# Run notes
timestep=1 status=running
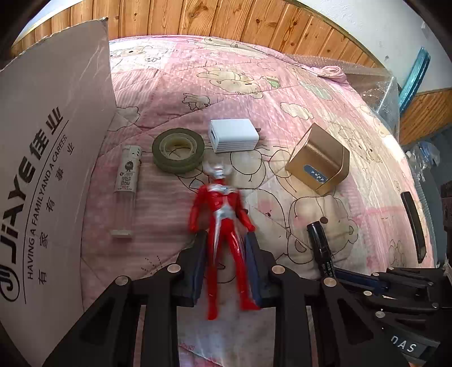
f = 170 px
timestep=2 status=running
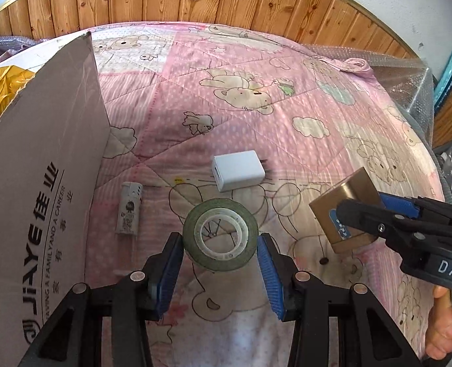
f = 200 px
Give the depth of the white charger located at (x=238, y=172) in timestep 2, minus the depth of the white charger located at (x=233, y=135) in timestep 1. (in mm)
27 millimetres.
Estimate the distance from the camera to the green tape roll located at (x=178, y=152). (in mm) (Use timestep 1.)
149 millimetres.
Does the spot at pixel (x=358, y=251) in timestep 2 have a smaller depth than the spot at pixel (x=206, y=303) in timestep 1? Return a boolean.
False
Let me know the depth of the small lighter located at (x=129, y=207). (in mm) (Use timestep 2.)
154 millimetres.
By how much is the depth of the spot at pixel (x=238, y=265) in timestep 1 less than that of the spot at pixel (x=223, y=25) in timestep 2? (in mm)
278 millimetres.
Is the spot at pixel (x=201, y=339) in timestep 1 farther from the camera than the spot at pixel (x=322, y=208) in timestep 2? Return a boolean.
False
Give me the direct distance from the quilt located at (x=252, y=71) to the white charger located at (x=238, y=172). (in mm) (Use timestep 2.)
240 millimetres.
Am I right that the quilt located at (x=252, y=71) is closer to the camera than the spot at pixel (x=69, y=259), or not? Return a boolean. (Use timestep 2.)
False
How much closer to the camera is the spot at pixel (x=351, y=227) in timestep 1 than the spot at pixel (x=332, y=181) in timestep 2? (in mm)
69 millimetres.
